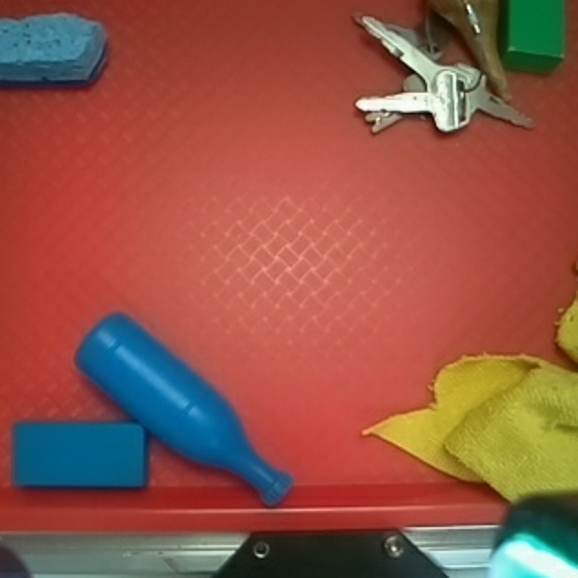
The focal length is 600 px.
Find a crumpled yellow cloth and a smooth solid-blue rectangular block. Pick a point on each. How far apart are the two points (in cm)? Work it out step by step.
Crumpled yellow cloth: at (546, 406), depth ≈ 26.6 cm
Smooth solid-blue rectangular block: at (79, 457), depth ≈ 26.9 cm
Difference in the image plane ≈ 21.1 cm
Depth difference = 26.9 - 26.6 = 0.3 cm
Distance = √(difference in the image plane² + depth difference²) = √(21.1² + 0.3²) = 21.1 cm
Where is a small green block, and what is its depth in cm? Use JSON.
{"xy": [535, 8], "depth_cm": 28.5}
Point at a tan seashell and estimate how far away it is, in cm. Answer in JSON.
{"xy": [462, 0], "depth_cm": 27.8}
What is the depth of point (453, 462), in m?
0.28
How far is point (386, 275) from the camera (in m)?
0.29
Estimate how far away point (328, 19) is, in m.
0.30
